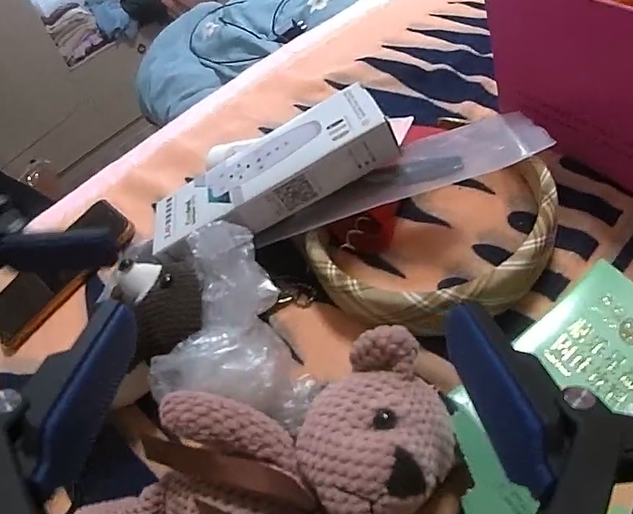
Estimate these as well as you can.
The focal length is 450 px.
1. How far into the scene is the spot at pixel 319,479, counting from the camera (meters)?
0.127 m
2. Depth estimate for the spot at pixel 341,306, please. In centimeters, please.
22.4 cm
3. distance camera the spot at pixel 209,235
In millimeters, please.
173 mm
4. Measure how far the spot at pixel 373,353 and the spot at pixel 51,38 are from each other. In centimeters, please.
219.0 cm
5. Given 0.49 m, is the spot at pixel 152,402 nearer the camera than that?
Yes
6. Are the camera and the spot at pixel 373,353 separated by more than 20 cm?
No
